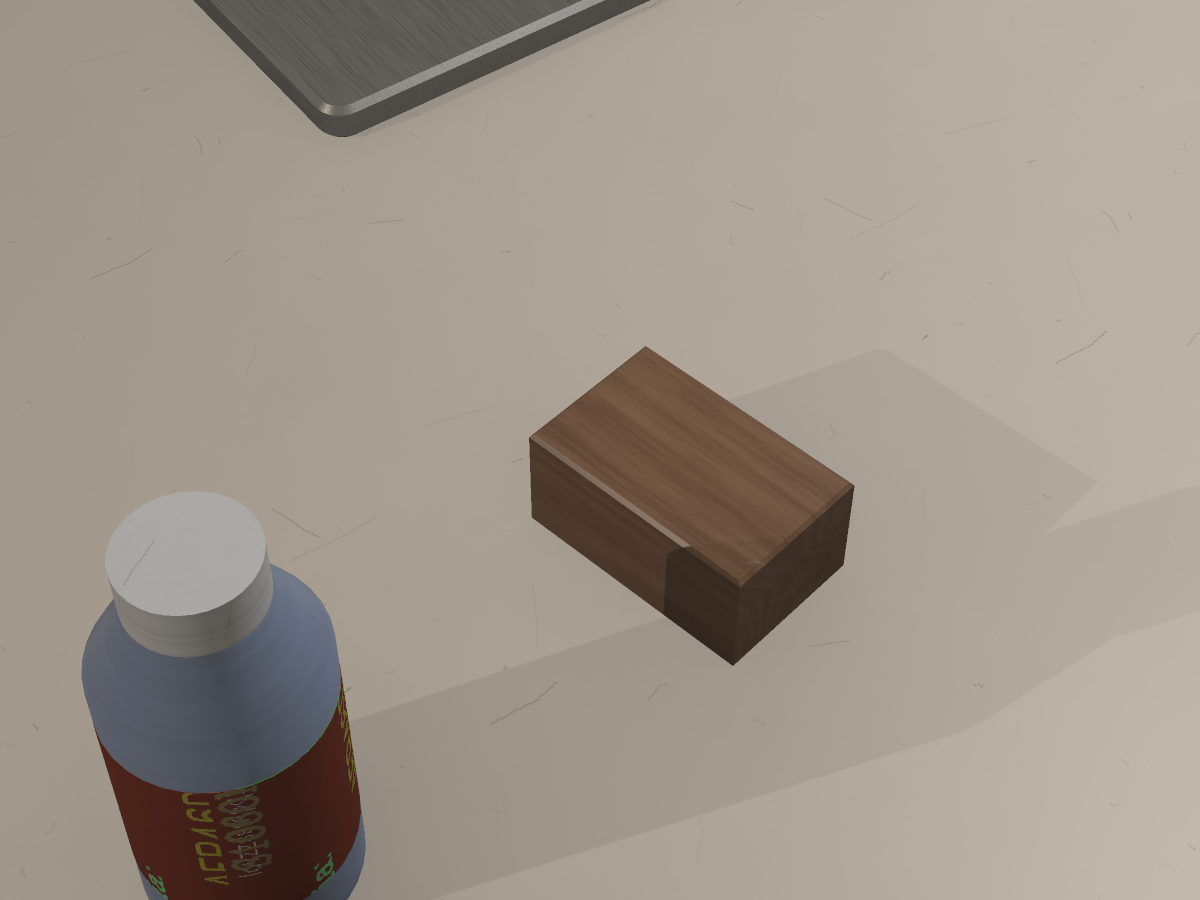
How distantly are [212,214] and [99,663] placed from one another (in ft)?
0.77

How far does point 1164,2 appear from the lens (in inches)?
27.46

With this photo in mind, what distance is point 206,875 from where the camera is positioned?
452 millimetres

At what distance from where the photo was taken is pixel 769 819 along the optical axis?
1.637 ft

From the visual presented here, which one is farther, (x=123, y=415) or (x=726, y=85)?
(x=726, y=85)

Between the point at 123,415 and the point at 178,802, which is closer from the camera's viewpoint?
the point at 178,802

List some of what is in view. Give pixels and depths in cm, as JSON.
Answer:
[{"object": "bottle", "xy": [222, 711], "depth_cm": 41.7}]

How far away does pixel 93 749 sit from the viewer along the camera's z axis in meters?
0.51

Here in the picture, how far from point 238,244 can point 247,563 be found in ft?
0.76

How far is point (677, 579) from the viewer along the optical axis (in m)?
0.52

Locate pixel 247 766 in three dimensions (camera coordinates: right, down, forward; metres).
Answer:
(-0.068, 0.061, 0.424)

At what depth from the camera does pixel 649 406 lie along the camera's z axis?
1.765 feet

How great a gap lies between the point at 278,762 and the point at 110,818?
0.09m

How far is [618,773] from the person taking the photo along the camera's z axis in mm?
507

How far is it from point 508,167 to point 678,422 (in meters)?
0.14

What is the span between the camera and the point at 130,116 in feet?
2.17

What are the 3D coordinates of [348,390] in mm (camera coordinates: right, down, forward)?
(-68, -16, 586)

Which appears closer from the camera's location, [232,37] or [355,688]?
[355,688]
